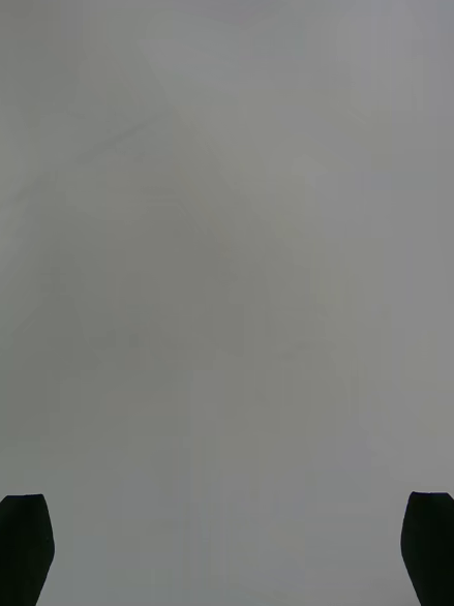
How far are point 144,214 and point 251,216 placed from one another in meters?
0.098

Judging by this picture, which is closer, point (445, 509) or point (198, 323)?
point (445, 509)

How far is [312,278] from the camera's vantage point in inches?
12.59

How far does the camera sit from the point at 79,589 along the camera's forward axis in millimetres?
299

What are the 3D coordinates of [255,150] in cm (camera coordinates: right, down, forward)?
(2.5, -13.4, 35.7)

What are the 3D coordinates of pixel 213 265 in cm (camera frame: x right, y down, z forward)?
(-1.1, -3.1, 33.9)

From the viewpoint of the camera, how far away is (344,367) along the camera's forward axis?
0.299 m

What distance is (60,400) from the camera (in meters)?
0.339

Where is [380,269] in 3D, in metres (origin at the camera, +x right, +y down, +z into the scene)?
(0.116, -0.026, 0.311)

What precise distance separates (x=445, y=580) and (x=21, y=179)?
448 millimetres

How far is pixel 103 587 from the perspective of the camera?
11.66 inches

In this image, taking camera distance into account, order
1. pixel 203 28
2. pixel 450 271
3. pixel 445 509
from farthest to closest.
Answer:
pixel 203 28 > pixel 450 271 > pixel 445 509

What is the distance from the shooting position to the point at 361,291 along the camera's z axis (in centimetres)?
31.0

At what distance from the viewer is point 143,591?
29.0 centimetres

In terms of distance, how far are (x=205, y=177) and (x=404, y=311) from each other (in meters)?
0.200

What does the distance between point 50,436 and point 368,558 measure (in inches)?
10.09

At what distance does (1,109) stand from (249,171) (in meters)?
0.294

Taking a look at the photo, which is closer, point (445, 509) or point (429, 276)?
point (445, 509)

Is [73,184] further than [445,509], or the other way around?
[73,184]

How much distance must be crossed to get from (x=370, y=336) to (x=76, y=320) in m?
0.244

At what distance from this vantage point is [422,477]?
0.272 metres

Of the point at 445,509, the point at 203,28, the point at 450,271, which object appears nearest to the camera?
the point at 445,509

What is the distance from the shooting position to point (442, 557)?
8.4 centimetres
